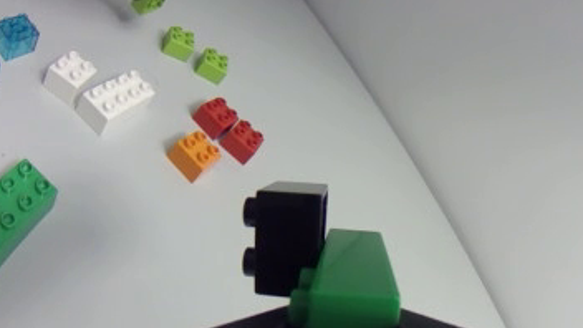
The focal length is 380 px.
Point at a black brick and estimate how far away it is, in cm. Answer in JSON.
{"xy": [285, 239], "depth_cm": 10.6}
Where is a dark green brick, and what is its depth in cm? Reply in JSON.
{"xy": [346, 323], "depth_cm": 7.6}
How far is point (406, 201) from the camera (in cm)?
61.6
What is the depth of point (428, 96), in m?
0.76
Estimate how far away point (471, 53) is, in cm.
69.6
